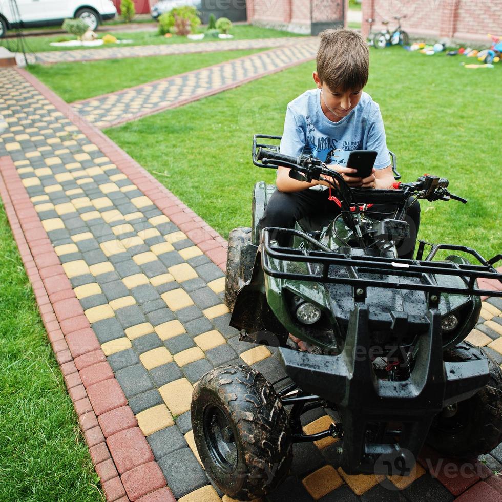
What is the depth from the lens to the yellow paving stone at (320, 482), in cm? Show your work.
Edges: (307, 491), (338, 472)
Actual span across the view ≈ 18.5 cm
Span in the image = sqrt((338 - 307)^2 + (491 - 472)^2) = 36 px
Focal length ≈ 500 px
Distance = focal length * actual span / span in the image = 500 * 18.5 / 36 = 256.9 cm
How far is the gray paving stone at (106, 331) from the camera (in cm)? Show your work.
Edges: (95, 333), (121, 325)
Actual span across the view ≈ 20.1 cm
Span in the image = sqrt((121 - 95)^2 + (333 - 325)^2) = 27 px
Distance = focal length * actual span / span in the image = 500 * 20.1 / 27 = 372.2 cm
